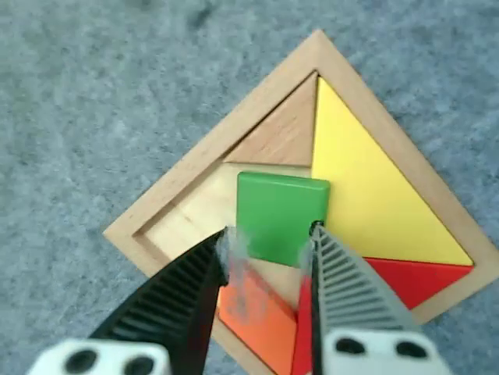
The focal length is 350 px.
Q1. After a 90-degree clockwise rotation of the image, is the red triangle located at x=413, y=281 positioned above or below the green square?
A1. below

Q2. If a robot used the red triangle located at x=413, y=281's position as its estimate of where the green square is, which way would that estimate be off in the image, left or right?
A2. right

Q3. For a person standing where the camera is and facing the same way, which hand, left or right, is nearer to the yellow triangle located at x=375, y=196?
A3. right

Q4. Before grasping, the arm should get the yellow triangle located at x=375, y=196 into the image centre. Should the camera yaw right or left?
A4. right

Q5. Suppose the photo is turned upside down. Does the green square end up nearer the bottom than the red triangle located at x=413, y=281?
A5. yes

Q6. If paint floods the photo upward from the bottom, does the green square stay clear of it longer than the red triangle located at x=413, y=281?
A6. yes

